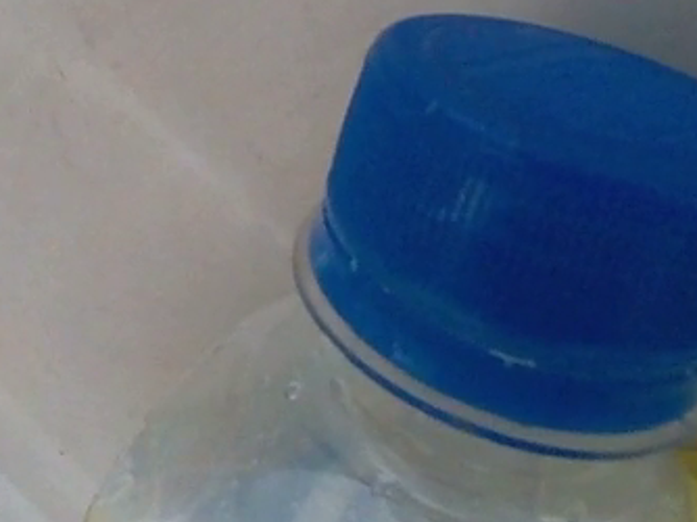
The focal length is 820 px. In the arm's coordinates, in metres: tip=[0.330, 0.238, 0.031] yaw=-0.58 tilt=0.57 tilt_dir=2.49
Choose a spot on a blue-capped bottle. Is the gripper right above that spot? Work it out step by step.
Blue-capped bottle: at (416, 485)
Spot straight below the gripper: (318, 481)
Error right in the picture ≈ 0.015 m
Error up in the picture ≈ 0.012 m
Picture right, in the arm's axes = (cos(yaw), sin(yaw)) = (cos(-0.58), sin(-0.58)) = (0.836, -0.548)
Picture up, in the arm's axes = (-sin(yaw), cos(yaw)) = (0.548, 0.836)
Move = error right · picture right + error up · picture up = 0.015 · (0.836, -0.548) + 0.012 · (0.548, 0.836) = (0.019, 0.002) m
New position = tip + move = (0.330, 0.238) + (0.019, 0.002) = (0.349, 0.240) m
Length of the move = √(0.019² + 0.002²) = 0.019 m
Lined up (within 0.02 m)? 0.019 < 0.02, so yes
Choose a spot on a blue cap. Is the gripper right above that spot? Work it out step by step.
Blue cap: at (545, 230)
Spot straight below the gripper: (318, 481)
Error right in the picture ≈ 0.024 m
Error up in the picture ≈ 0.041 m
Picture right, in the arm's axes = (cos(yaw), sin(yaw)) = (cos(-0.58), sin(-0.58)) = (0.836, -0.548)
Picture up, in the arm's axes = (-sin(yaw), cos(yaw)) = (0.548, 0.836)
Move = error right · picture right + error up · picture up = 0.024 · (0.836, -0.548) + 0.041 · (0.548, 0.836) = (0.043, 0.021) m
New position = tip + move = (0.330, 0.238) + (0.043, 0.021) = (0.373, 0.259) m
Length of the move = √(0.043² + 0.021²) = 0.048 m
Lined up (within 0.02 m)? 0.048 ≥ 0.02, so no
